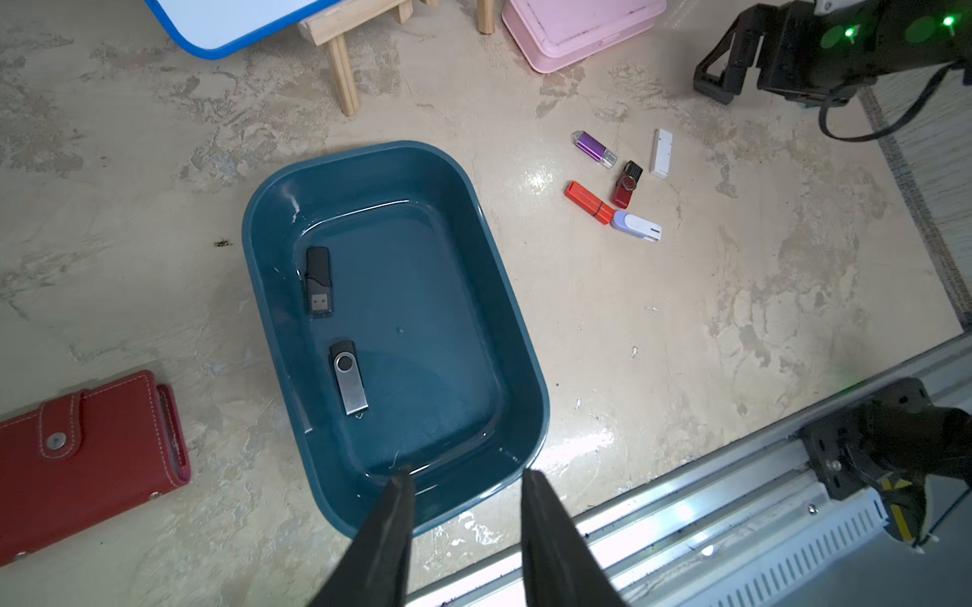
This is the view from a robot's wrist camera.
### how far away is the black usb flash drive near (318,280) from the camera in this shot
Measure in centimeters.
It's 27.6 centimeters away.

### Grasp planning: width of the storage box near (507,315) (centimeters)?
I'd put it at 16.5 centimeters.

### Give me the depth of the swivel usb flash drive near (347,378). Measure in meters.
Roughly 0.265 meters.

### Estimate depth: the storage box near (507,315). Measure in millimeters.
The camera is 264 millimeters from the storage box near (507,315).

